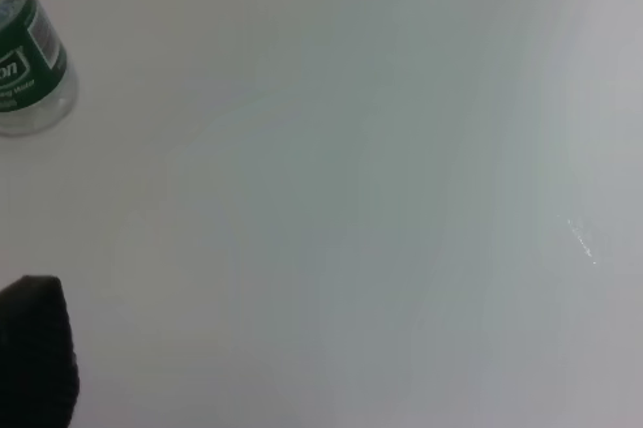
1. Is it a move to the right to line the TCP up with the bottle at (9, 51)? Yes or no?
No.
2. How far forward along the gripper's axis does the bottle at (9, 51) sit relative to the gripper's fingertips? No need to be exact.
~10 in.
